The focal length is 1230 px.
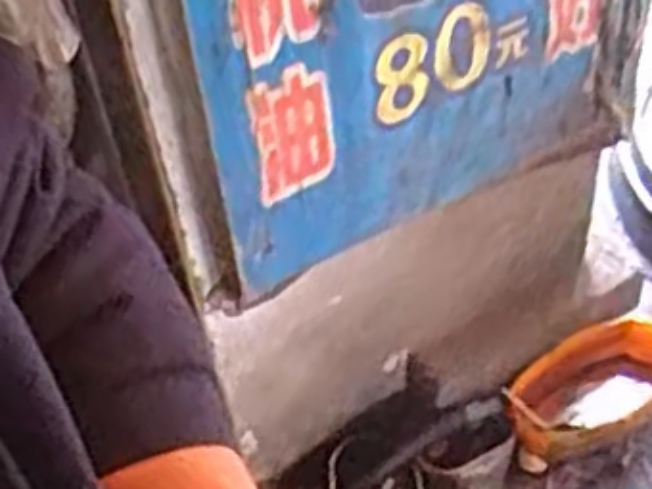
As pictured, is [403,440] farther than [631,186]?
No

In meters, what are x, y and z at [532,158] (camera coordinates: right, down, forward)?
(0.210, -0.088, 1.249)

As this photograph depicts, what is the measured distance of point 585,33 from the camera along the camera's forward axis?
116.3cm

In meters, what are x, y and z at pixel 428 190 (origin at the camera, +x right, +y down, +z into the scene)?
(0.100, -0.053, 1.202)

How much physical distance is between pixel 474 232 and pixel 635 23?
0.305 meters

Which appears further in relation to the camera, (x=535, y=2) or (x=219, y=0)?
(x=535, y=2)

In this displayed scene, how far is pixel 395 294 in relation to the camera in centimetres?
137.9

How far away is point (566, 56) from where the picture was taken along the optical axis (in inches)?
46.13

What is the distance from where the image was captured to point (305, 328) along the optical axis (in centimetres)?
131.6

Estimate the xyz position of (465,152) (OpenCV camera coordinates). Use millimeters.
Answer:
(135, -89, 1190)

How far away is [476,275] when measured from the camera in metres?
1.412

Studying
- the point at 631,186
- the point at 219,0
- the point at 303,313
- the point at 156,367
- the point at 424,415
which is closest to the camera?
the point at 156,367

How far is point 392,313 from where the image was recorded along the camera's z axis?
1395mm

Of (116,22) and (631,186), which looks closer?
(116,22)

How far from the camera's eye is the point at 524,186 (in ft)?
4.402

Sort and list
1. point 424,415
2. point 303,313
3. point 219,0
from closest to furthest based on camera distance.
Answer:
point 219,0
point 303,313
point 424,415

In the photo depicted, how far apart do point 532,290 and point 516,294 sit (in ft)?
0.061

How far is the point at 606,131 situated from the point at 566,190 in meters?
0.104

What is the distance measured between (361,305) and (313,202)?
251 millimetres

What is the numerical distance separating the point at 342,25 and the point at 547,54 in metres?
0.257

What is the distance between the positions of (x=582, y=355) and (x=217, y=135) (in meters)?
0.760

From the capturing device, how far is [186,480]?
0.354 m

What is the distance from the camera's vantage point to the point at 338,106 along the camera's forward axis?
1058 millimetres
